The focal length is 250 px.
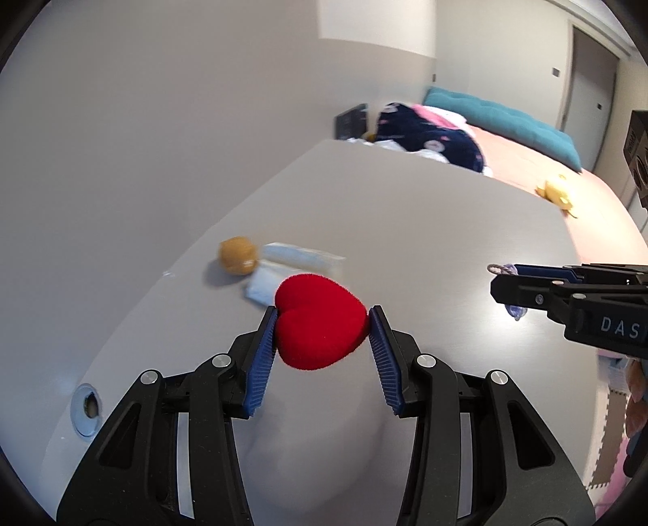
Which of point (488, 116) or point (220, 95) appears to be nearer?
point (220, 95)

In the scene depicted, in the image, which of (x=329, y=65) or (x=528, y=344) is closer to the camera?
(x=528, y=344)

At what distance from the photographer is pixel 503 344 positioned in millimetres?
171

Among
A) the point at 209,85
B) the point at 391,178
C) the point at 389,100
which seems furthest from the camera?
the point at 389,100

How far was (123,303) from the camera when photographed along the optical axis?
20.0cm

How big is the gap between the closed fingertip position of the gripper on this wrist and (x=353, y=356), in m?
0.07

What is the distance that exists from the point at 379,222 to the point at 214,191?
20.5cm

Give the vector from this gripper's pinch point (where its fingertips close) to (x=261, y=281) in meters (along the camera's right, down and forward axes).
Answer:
(-0.056, -0.014, 0.082)

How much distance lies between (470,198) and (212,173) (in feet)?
1.16

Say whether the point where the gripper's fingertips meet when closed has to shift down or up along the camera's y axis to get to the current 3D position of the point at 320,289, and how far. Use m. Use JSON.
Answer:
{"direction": "up", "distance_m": 0.020}

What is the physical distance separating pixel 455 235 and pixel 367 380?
195mm

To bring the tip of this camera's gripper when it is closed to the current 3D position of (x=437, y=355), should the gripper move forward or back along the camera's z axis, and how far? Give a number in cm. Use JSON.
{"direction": "forward", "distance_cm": 4.4}

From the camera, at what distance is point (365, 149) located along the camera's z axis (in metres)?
0.43

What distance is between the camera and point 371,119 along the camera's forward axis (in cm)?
64.5

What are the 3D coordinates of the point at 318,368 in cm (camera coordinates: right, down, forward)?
(-0.3, 4.7, 10.1)

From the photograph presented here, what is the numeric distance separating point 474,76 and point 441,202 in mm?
2747

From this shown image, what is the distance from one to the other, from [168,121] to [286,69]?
21.1 centimetres

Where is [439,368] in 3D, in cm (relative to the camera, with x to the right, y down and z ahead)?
(3.6, 3.5, 6.8)

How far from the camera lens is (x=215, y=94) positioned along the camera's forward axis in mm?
219

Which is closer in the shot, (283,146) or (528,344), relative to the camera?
(528,344)

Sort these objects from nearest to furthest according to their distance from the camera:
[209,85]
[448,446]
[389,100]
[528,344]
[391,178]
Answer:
[448,446], [528,344], [209,85], [391,178], [389,100]

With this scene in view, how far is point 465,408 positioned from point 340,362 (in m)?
0.12

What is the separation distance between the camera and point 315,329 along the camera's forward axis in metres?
0.10

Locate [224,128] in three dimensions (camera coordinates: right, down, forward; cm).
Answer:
(-12.2, -15.7, 25.5)

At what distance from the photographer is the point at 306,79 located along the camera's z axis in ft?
1.14

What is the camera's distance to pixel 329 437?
0.454 feet

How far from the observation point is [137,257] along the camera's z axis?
0.681ft
